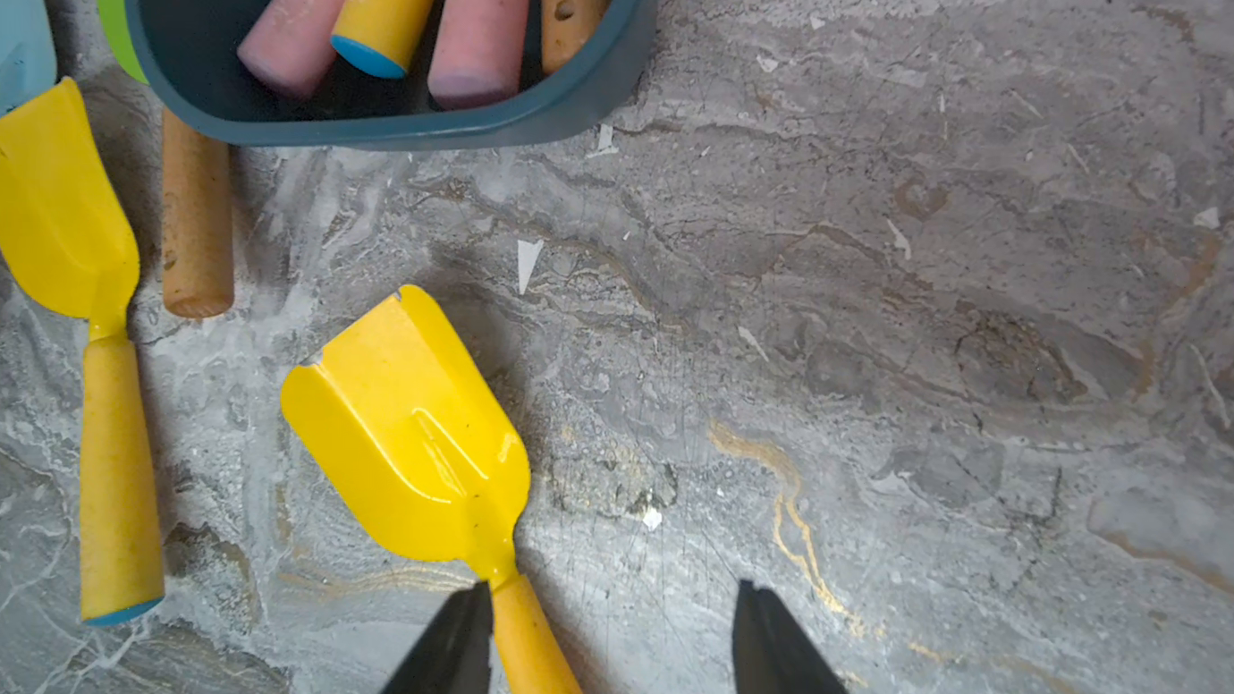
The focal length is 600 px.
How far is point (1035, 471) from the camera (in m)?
0.181
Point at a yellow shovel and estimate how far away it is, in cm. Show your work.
Location: (29, 161)
Endpoints: (22, 105), (155, 604)
Size in the image = √((155 - 22)² + (604 - 105)²) = 516 px
Actual size ≈ 19.9 cm
Depth = focal length × actual size / size in the image = 600 × 19.9 / 516 = 23.1 cm
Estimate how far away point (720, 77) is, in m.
0.206
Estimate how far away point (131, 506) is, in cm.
23.5
